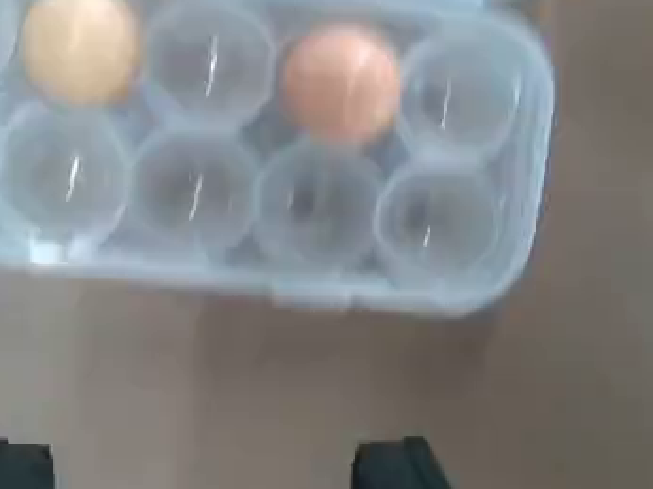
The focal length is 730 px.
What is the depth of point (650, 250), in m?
0.318
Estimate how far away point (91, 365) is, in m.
0.295
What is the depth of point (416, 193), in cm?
28.4
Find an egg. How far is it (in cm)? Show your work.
Position in the image: (344, 67)
Endpoints: (341, 23), (341, 144)
Apparent span = 144 - 23 = 121 px
Real span ≈ 4.5 cm
Distance = focal length * real span / apparent span = 730 * 4.5 / 121 = 27.1 cm
